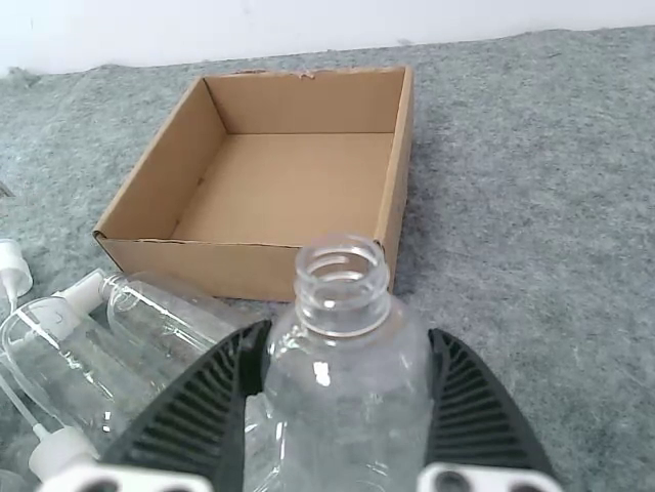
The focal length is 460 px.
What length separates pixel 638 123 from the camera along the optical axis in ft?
1.166

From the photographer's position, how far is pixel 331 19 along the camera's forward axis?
1.645 ft

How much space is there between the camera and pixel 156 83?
1.780 ft

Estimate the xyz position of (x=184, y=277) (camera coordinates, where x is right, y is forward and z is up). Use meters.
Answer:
(-0.092, 0.309, -0.022)

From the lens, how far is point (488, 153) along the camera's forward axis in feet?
1.193

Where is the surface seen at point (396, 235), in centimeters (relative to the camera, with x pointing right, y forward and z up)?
(5.0, 31.1, 0.6)

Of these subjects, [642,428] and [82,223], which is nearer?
[642,428]

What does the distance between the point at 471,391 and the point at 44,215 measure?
42.9 centimetres

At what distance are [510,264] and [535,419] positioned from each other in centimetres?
9.7

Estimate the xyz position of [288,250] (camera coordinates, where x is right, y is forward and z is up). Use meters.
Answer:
(-0.020, 0.263, -0.004)

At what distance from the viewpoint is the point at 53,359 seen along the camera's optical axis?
0.916ft

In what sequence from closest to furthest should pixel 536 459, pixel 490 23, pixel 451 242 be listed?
pixel 536 459 → pixel 451 242 → pixel 490 23

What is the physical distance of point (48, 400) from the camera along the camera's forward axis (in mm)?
267

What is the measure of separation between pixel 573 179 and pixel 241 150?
0.272m

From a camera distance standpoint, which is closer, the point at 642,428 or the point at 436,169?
the point at 642,428

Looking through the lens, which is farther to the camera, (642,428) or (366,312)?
(642,428)

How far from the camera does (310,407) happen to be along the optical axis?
11.4 cm

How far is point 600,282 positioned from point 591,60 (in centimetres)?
25.9

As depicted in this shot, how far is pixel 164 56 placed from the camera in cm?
57.4

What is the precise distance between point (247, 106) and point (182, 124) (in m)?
0.067

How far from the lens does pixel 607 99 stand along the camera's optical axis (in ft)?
1.255

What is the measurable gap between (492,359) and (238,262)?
0.515ft

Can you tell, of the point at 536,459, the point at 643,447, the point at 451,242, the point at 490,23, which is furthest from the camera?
the point at 490,23
